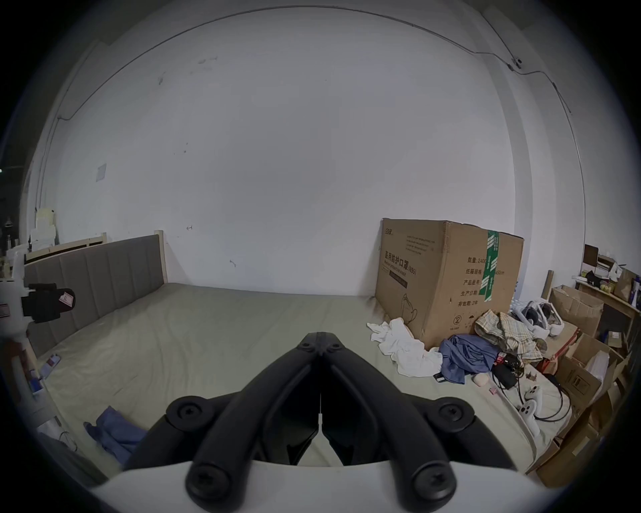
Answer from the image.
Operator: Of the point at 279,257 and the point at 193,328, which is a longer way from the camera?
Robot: point at 279,257
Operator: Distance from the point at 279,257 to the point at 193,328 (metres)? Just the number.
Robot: 0.642
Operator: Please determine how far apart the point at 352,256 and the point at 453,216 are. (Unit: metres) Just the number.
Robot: 0.804
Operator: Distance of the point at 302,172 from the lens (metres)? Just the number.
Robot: 1.046
